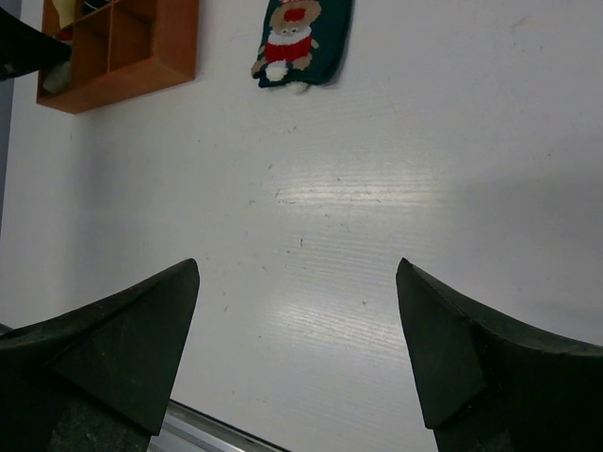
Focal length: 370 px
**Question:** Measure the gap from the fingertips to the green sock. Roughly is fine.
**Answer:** 0.25m

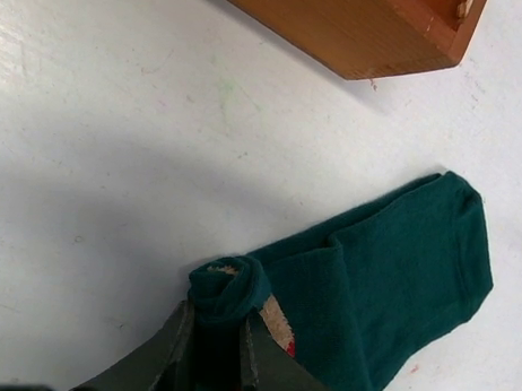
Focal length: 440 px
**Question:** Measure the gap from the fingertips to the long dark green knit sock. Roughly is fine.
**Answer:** 0.08m

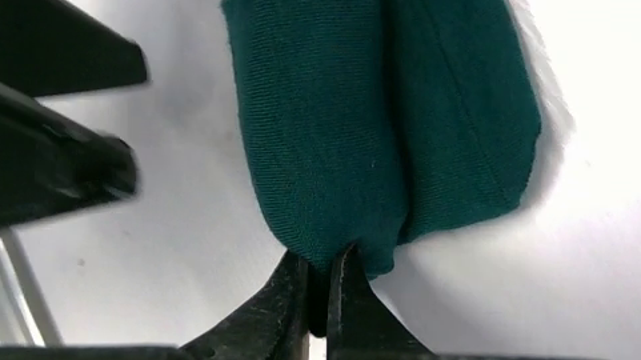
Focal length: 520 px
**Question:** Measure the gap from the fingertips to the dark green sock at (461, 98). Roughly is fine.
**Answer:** 0.06m

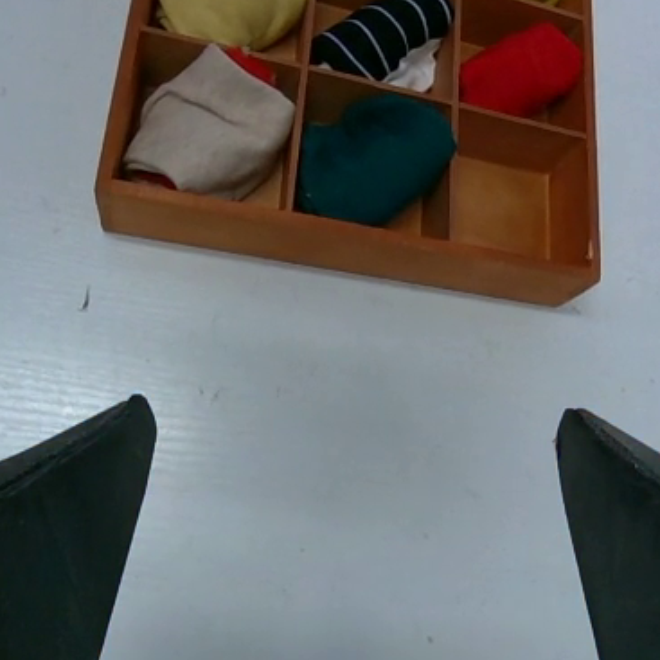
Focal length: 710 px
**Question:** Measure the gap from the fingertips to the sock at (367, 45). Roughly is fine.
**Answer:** 0.29m

